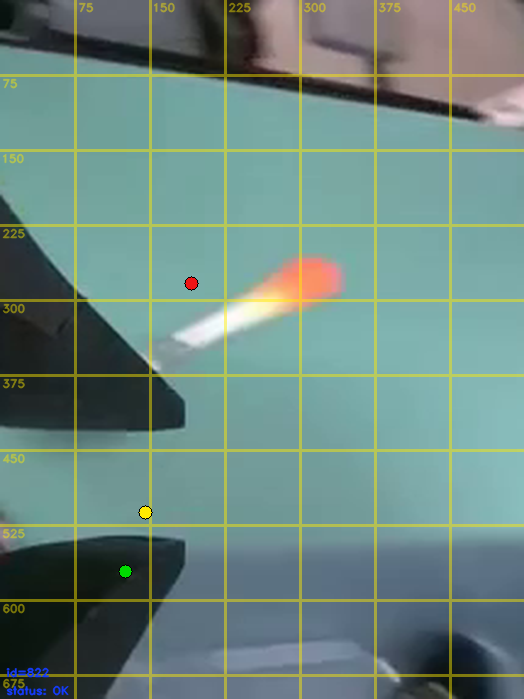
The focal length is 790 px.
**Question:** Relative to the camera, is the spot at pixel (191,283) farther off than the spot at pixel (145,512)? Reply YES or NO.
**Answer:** YES

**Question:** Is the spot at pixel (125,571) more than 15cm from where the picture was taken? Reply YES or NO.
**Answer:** NO

